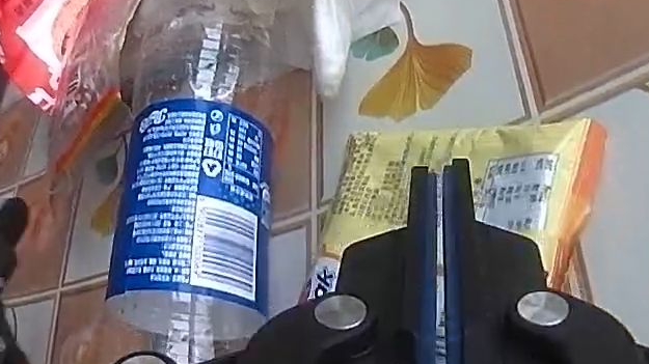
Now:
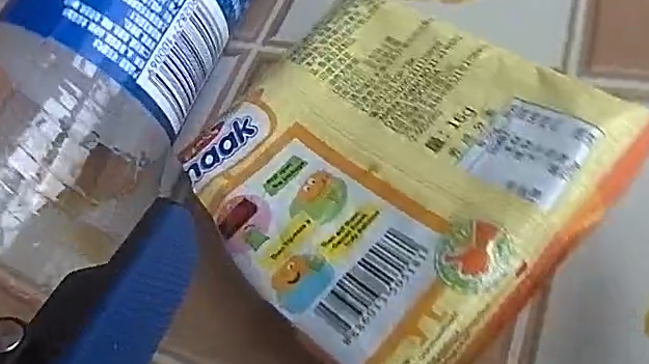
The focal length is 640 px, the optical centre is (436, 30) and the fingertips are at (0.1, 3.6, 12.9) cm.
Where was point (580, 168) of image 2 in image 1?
[551, 187]
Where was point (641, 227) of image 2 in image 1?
[627, 196]
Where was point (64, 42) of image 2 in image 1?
[146, 288]
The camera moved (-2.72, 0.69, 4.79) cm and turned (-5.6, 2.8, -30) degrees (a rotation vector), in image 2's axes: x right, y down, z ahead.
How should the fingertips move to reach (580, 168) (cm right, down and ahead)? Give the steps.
Same point in image 1: (551, 187)
Lens distortion: small
With the camera's turn undone = (551, 187) rotated by (5.6, -2.8, 30) degrees = (443, 152)
Disparity in x = 443 - 580 = -137 px
Pixels from centre = 443 - 436 = 7 px
Depth = (focal length · move right - pixels from centre · move ahead) / disparity = (640 · (-2.72) - 7 · 4.79) / (-137) = (-1740.8 - 33.53) / (-137) = -1774.33 / (-137) = 13.0 cm
Right of the camera ≈ 3.0 cm
Down from the camera ≈ 2.9 cm
From the fingertips = (right, down, depth) - fingertips = (3.0, 2.9, 13.0) - (0.1, 3.6, 12.9) = (2.9, -0.7, 0.1) cm
Between the fingers? maybe
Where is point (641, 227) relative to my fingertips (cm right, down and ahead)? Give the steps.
Same point in image 1: (627, 196)
Lens distortion: noticeable, but triangulation still works here
With the camera's turn undone = (627, 196) rotated by (5.6, -2.8, 30) degrees = (502, 194)
Disparity in x = 502 - 641 = -139 px
Pixels from centre = 502 - 436 = 66 px
Depth = (focal length · move right - pixels from centre · move ahead) / disparity = (640 · (-2.72) - 66 · 4.79) / (-139) = (-1740.8 - 316.14) / (-139) = -2056.94 / (-139) = 14.8 cm
Right of the camera ≈ 5.1 cm
Down from the camera ≈ 4.9 cm
From the fingertips = (right, down, depth) - fingertips = (5.1, 4.9, 14.8) - (0.1, 3.6, 12.9) = (5.0, 1.3, 1.9) cm
Between the fingers? maybe
